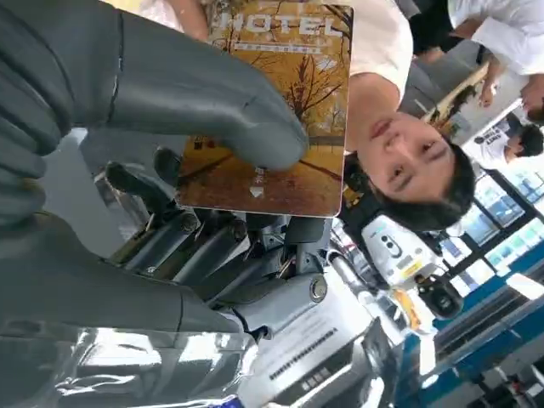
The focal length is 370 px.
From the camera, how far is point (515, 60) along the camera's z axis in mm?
1671

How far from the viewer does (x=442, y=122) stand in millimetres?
2647

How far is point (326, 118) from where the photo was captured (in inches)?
4.91

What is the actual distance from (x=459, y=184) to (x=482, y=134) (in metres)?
2.453

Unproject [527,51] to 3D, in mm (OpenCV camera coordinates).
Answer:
(1191, -713, 1628)

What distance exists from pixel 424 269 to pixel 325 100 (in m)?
1.895

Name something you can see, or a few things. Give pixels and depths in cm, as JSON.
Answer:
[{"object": "card", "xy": [322, 102], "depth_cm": 12.6}]

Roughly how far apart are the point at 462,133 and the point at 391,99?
2.315 m

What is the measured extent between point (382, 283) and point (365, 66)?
149.5 cm

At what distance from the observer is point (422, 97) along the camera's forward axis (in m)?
2.403

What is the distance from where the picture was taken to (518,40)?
1.633 meters

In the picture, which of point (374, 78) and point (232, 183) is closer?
point (232, 183)

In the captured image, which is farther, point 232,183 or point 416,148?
point 416,148

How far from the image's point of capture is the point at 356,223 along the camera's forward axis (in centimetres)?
197.6

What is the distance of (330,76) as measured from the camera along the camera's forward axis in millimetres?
128

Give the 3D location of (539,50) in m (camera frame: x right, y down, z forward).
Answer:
(1.234, -0.710, 1.607)

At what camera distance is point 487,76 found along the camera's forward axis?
7.560 ft
